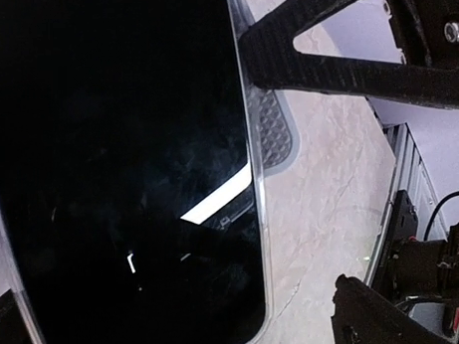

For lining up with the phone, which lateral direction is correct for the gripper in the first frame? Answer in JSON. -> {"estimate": "left"}
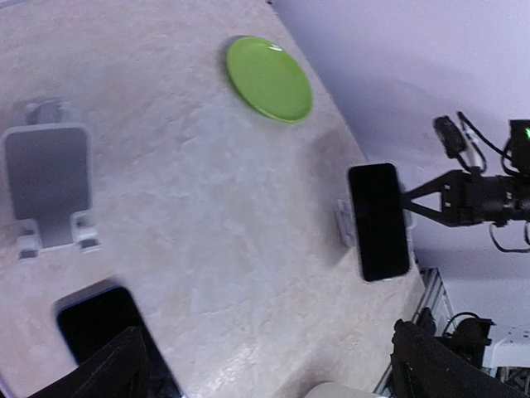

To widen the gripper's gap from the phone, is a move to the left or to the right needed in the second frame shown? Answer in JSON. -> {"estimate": "left"}
